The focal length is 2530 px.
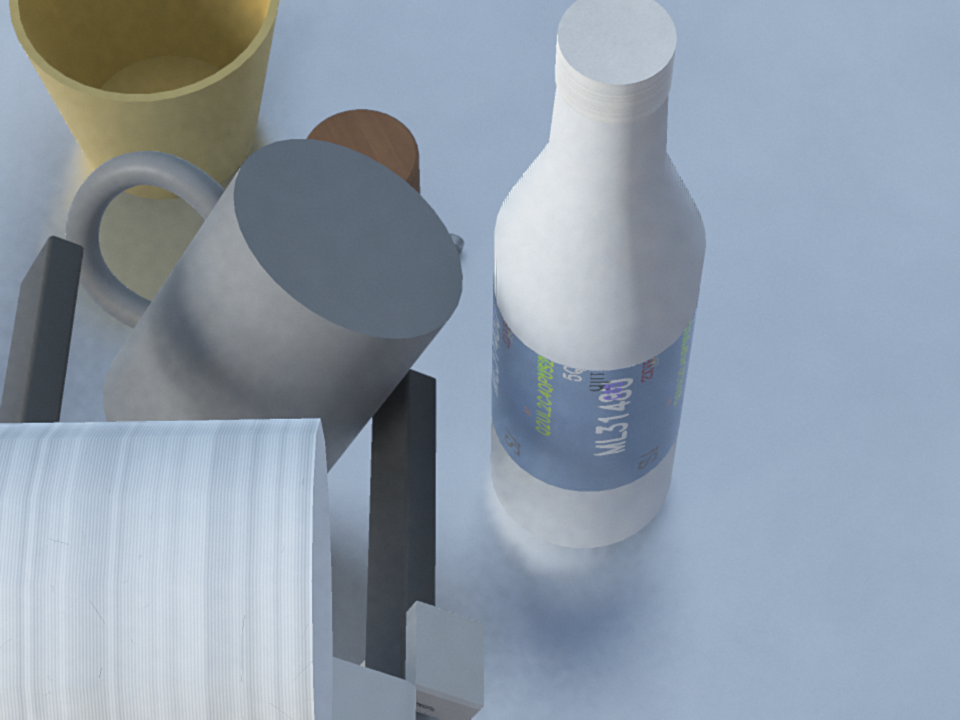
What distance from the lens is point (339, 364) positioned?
699 millimetres

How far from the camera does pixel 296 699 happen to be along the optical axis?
41.1cm

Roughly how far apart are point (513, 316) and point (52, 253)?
0.13m

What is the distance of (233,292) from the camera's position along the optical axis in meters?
0.70

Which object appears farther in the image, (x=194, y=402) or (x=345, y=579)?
(x=345, y=579)

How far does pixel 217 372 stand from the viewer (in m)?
0.71

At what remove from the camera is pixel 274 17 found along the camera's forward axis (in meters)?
0.83

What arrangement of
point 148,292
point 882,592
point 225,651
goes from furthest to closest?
point 148,292 > point 882,592 > point 225,651

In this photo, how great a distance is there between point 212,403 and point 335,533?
118 millimetres

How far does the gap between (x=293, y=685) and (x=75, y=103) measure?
0.45m

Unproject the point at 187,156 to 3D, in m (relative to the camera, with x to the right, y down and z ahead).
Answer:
(-0.099, -0.069, 0.858)

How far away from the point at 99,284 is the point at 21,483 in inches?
13.33

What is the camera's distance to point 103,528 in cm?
41.5

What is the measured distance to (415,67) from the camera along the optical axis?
917 millimetres

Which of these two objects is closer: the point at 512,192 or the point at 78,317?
the point at 512,192

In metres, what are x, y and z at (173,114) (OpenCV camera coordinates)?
(-0.100, -0.080, 0.826)

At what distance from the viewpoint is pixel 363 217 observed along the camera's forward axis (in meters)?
0.72
